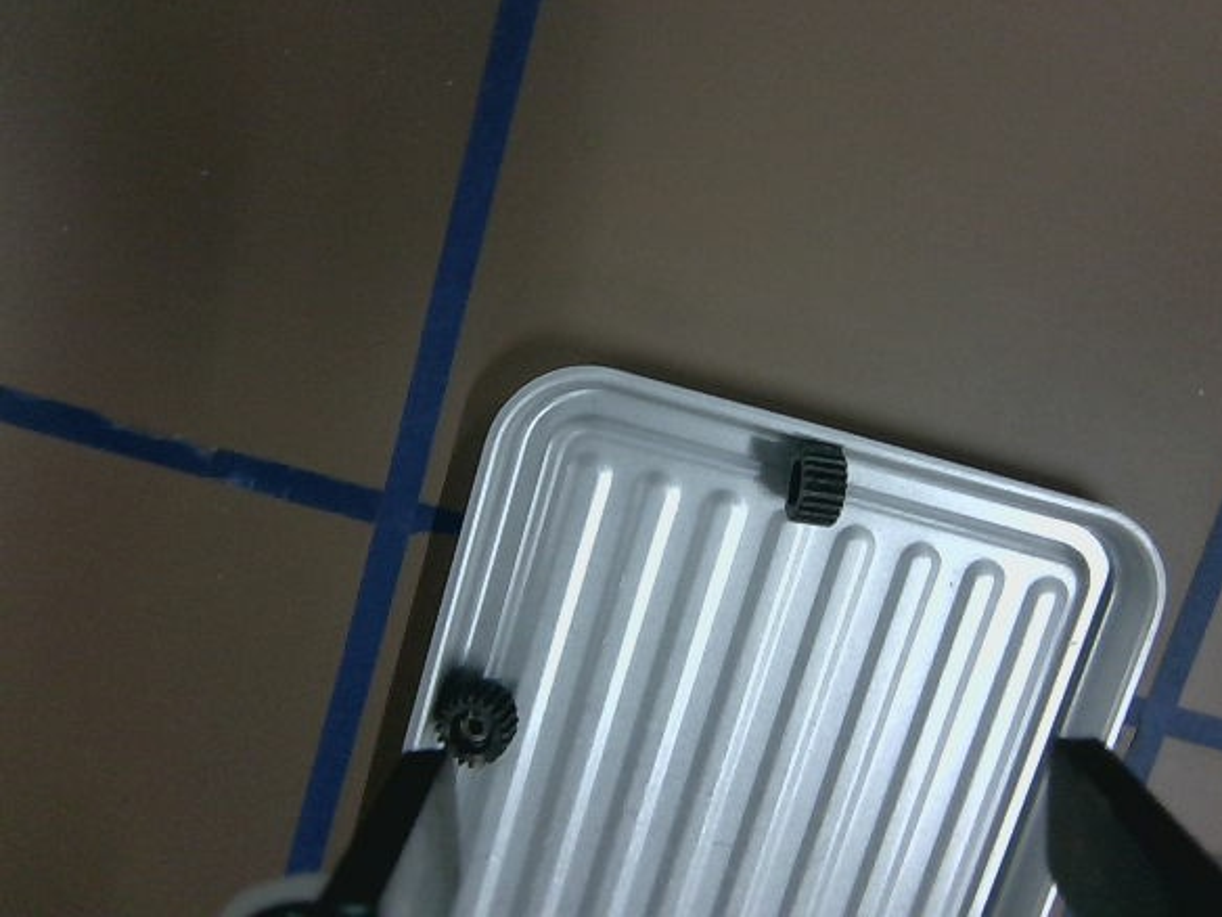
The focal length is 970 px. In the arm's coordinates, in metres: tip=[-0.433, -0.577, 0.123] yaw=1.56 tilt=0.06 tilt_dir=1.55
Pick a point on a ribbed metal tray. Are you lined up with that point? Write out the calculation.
Ribbed metal tray: at (783, 717)
Spot straight below the gripper: (691, 567)
Error right in the picture ≈ 0.027 m
Error up in the picture ≈ -0.048 m
Picture right, in the arm's axes = (cos(yaw), sin(yaw)) = (cos(1.56), sin(1.56)) = (0.011, 1.000)
Picture up, in the arm's axes = (-sin(yaw), cos(yaw)) = (-1.000, 0.011)
Move = error right · picture right + error up · picture up = 0.027 · (0.011, 1.000) + (-0.048) · (-1.000, 0.011) = (0.048, 0.026) m
Goal = tip + move = (-0.433, -0.577) + (0.048, 0.026) = (-0.385, -0.551) m
Length of the move = √(0.048² + 0.026²) = 0.055 m
Lined up (within 0.02 m)? 0.055 ≥ 0.02, so no
